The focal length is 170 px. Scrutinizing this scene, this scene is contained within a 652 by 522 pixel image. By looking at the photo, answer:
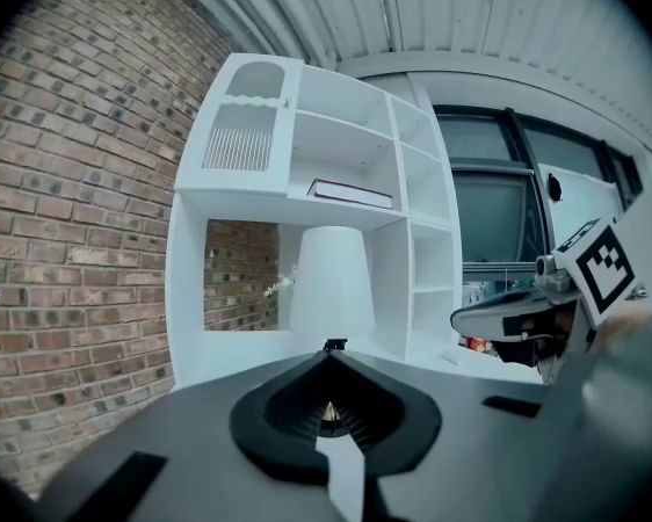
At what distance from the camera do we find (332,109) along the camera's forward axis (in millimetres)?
700

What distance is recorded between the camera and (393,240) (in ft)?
2.030

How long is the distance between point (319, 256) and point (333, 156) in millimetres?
619

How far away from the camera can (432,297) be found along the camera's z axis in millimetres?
722

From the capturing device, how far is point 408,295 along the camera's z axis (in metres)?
0.540

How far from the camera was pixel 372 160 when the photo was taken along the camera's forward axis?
69.5 cm

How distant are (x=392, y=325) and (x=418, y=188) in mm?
673

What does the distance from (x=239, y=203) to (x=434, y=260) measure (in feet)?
2.615

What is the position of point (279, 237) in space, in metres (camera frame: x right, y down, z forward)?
(-0.324, -0.165, 1.179)

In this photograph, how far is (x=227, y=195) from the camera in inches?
15.53

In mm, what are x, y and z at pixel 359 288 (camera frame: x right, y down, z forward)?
(51, 42, 263)

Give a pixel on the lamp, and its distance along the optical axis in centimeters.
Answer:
[328,282], 25.1 centimeters

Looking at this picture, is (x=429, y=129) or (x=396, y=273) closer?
(x=396, y=273)

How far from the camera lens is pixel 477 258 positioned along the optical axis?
1.048 m

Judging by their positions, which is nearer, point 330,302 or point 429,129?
point 330,302

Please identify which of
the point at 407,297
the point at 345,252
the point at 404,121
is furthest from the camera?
the point at 404,121

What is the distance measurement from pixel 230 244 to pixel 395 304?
2.559 feet

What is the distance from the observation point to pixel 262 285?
1.022 m
